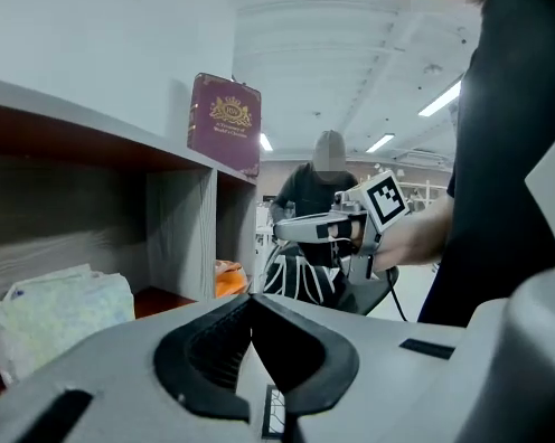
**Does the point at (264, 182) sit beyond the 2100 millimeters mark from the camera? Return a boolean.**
true

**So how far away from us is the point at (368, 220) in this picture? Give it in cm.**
21.4 centimeters

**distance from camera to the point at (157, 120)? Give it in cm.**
22.4 centimeters

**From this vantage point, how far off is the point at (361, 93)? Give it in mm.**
2218 millimeters

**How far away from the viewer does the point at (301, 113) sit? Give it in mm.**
3059 millimeters

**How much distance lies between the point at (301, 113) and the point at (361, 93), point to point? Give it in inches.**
48.4 inches

